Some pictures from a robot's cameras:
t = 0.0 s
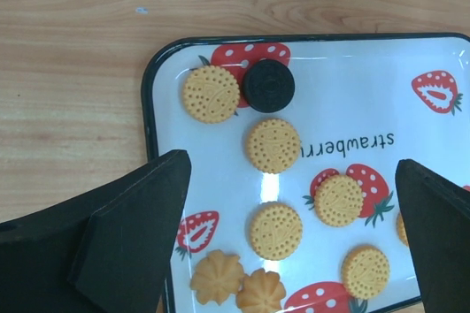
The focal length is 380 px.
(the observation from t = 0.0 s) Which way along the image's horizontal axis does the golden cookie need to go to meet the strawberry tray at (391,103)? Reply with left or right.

right

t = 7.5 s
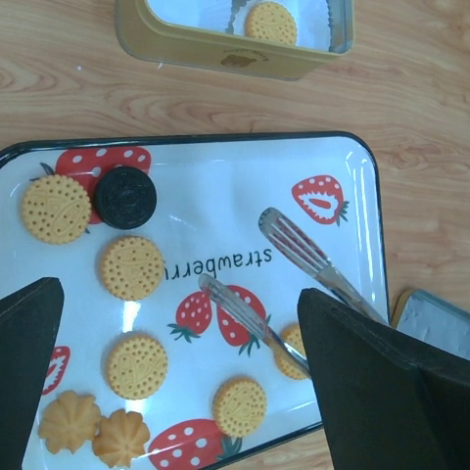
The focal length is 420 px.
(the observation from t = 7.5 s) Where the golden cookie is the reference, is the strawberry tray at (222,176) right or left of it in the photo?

right

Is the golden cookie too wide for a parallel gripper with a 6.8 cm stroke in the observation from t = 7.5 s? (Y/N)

N

